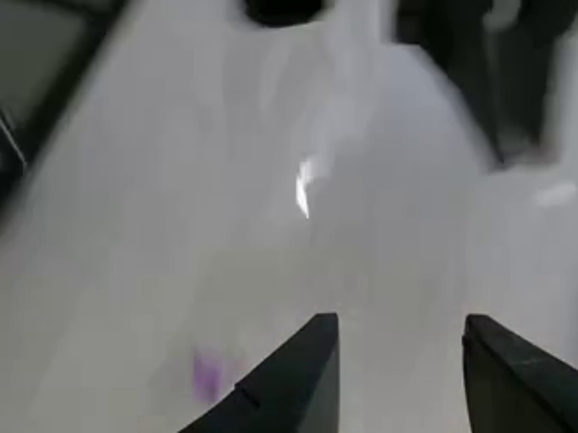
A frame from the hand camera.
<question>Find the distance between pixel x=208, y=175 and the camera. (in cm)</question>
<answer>30.6 cm</answer>
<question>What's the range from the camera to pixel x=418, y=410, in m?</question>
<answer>0.242 m</answer>
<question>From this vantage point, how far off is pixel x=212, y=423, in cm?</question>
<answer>6.6 cm</answer>
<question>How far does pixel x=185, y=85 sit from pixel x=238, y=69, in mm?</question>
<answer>33 mm</answer>
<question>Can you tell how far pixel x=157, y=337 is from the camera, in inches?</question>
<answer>10.0 in</answer>
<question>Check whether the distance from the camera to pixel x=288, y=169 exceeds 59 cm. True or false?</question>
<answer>false</answer>
